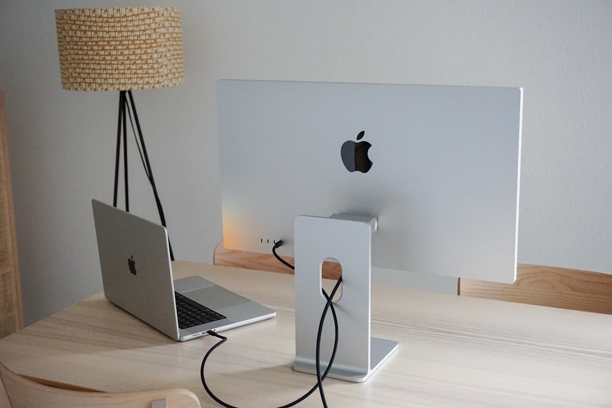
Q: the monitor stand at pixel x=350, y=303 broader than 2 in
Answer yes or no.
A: Yes
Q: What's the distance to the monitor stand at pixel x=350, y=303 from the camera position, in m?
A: Close to 1.904 m.
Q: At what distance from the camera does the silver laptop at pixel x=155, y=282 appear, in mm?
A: Roughly 2059 mm from the viewpoint.
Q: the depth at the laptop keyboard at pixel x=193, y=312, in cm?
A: Its depth is about 217.0 cm.
